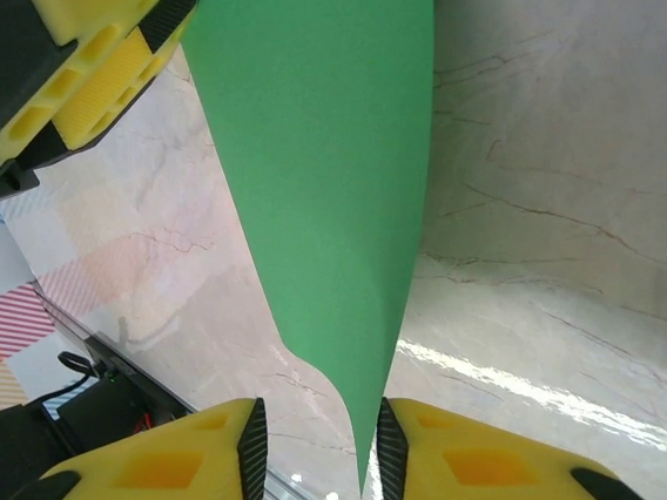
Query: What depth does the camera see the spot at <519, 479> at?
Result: Approximately 6.3 cm.
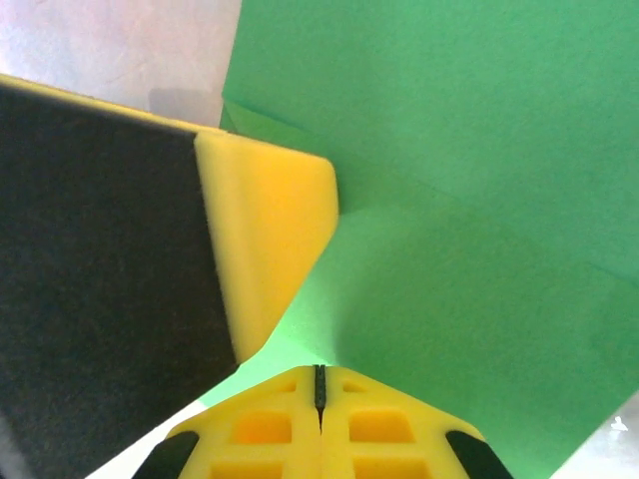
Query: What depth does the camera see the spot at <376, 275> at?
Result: Approximately 9.0 cm.
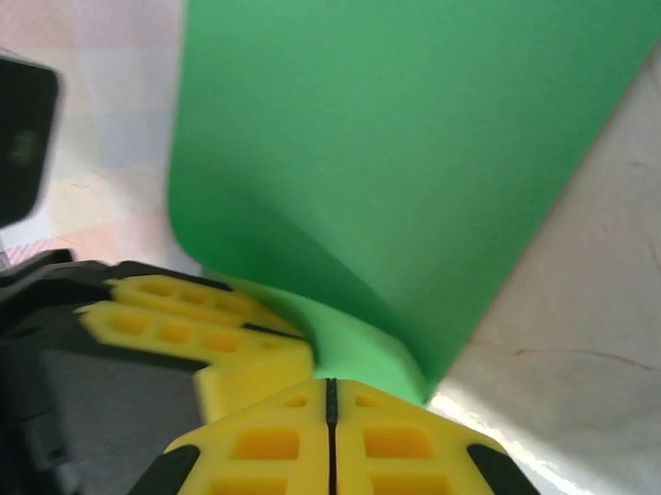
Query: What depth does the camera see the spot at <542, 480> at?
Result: Approximately 8.7 cm.
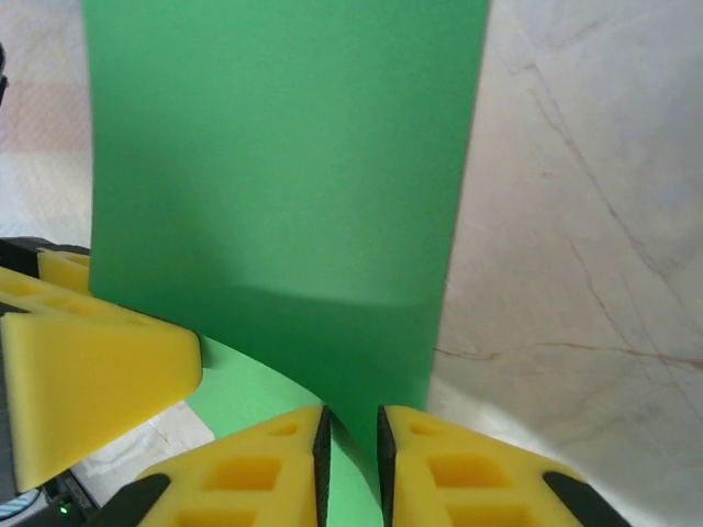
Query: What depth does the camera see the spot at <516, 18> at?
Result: Approximately 7.6 cm.
